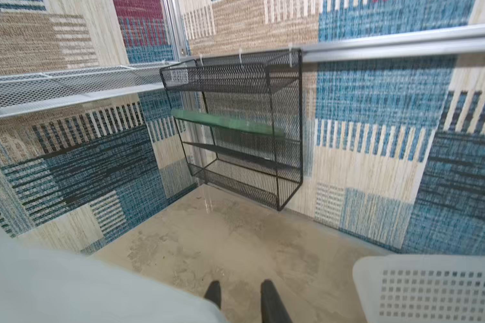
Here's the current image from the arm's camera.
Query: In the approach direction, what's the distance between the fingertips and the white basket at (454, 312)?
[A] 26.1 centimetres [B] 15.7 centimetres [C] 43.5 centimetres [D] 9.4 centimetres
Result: [B]
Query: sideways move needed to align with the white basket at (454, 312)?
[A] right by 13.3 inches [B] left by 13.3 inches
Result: [A]
